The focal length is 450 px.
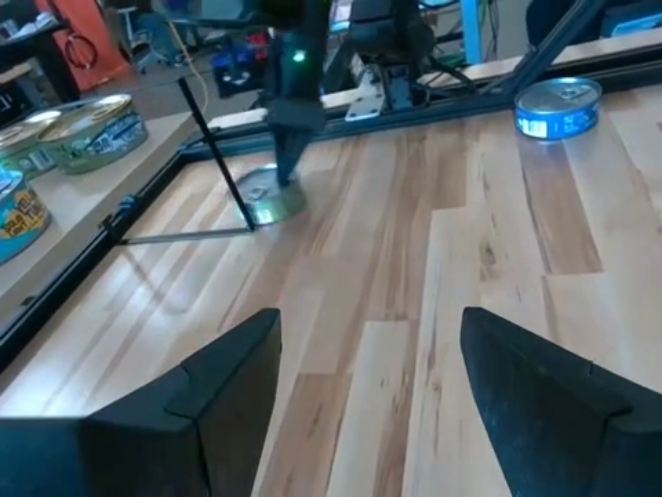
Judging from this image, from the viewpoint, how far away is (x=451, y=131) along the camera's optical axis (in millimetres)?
564

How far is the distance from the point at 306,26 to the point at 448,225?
0.754ft

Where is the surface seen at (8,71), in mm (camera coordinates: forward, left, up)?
(3331, 2395, 1319)

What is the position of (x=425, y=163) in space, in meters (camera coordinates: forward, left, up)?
(0.521, -0.110, 0.099)

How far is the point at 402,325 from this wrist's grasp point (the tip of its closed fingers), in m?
0.239

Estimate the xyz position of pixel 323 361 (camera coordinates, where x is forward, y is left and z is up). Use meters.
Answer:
(0.337, 0.006, -0.085)

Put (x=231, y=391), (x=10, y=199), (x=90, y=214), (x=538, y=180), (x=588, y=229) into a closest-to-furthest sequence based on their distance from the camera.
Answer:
(x=231, y=391) → (x=10, y=199) → (x=90, y=214) → (x=588, y=229) → (x=538, y=180)

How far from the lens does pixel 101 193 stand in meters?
0.330

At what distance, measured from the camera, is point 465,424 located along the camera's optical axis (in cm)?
26.7

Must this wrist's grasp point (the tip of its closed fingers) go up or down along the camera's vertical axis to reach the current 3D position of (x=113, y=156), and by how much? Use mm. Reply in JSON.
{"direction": "up", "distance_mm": 97}

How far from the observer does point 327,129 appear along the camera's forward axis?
0.642m

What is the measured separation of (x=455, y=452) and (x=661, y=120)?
1.360ft

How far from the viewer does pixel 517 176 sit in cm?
44.8

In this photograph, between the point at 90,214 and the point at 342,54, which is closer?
the point at 90,214

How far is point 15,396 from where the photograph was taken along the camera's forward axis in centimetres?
40.7

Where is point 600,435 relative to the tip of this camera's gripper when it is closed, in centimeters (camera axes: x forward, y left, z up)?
(-5.0, -2.5, -0.5)

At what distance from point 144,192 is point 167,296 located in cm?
24.9

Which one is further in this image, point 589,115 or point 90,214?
point 589,115

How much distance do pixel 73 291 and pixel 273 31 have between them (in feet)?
1.217

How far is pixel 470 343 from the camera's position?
101mm

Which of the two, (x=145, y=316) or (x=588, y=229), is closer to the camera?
(x=588, y=229)

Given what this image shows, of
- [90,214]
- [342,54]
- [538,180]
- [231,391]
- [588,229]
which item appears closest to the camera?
[231,391]

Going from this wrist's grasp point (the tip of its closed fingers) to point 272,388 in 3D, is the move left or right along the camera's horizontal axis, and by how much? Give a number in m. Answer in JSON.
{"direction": "left", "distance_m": 0.024}

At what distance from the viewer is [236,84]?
17.32 inches

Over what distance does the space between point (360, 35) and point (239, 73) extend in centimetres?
18.4

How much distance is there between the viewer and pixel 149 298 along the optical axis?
469mm

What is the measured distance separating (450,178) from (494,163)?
0.165ft
